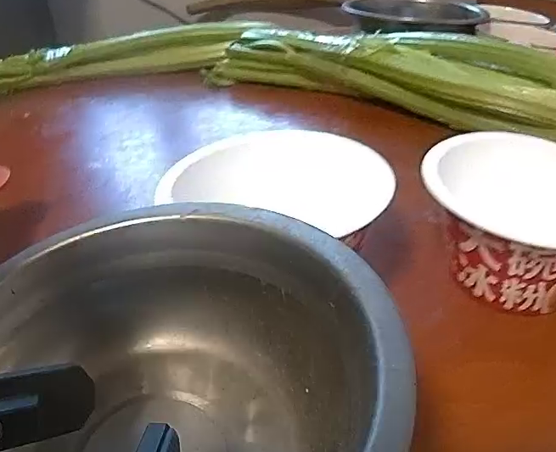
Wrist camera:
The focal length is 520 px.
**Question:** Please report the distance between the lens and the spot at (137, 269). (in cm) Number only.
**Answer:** 17.1

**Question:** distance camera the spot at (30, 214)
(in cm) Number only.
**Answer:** 34.6

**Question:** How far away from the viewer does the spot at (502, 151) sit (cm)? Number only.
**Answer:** 27.1

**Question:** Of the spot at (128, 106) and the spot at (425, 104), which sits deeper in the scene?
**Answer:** spot at (128, 106)

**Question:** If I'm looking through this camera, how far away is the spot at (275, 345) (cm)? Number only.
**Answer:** 15.3

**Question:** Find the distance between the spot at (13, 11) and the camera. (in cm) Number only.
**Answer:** 117.9

